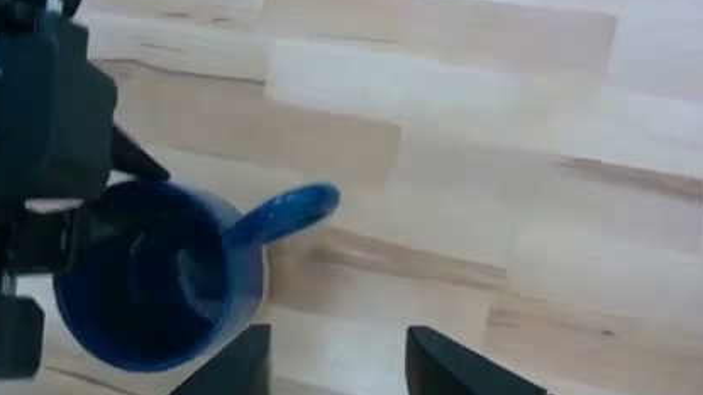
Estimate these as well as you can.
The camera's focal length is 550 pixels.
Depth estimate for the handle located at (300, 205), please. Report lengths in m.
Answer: approx. 0.290 metres
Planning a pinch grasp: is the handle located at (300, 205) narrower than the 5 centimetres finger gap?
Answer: yes
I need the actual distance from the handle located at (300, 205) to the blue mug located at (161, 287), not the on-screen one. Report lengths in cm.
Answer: approx. 12.1 centimetres
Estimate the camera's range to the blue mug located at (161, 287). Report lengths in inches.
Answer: approx. 14.0 inches
